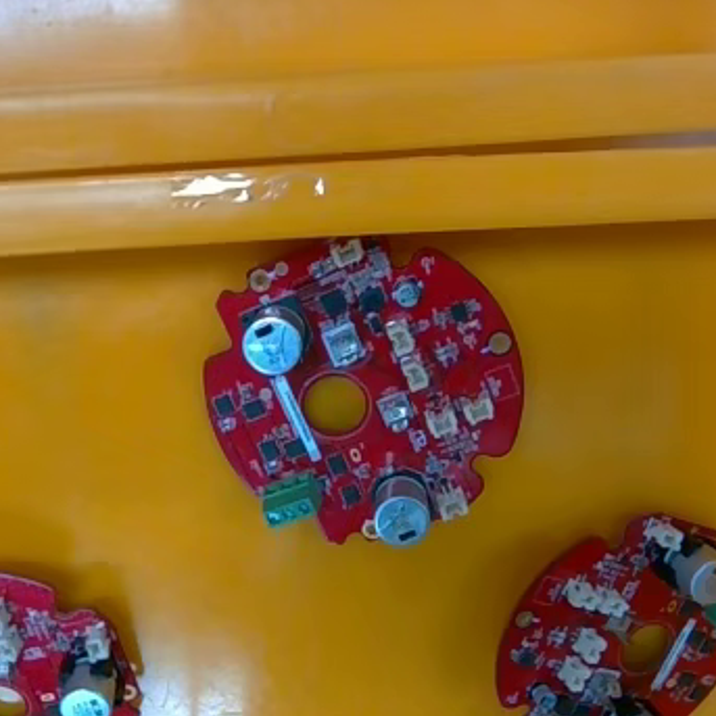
### 7 millimetres: is the small green connector located at (289, 499) wider than that? Return a boolean.
True

### the depth at the round red circuit board located at (435, 370) (mm)?
233

### Checking: how far is the small green connector located at (289, 499) from my camera right now (mm)?
239

